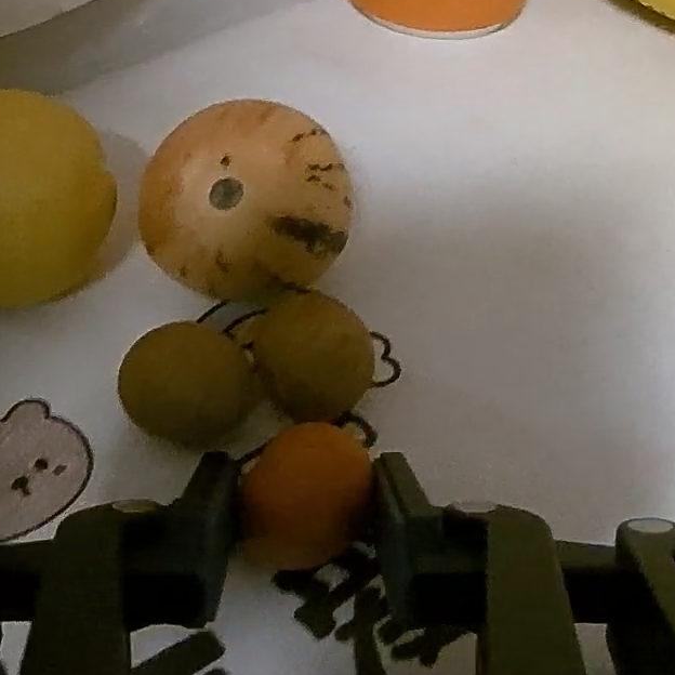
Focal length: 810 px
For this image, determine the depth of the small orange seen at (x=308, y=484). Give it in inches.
Estimated at 5.2 inches.

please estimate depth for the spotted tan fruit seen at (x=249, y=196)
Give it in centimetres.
18.5 centimetres or so.

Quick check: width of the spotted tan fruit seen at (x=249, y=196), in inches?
I'd put it at 2.0 inches.

